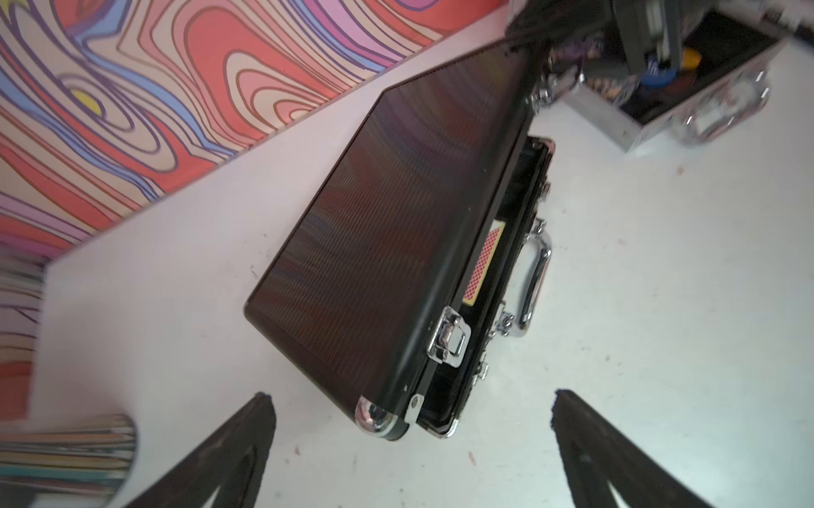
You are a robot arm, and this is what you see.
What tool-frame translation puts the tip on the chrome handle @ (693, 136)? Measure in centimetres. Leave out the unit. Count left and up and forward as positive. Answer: -32.8, 5.0, 28.2
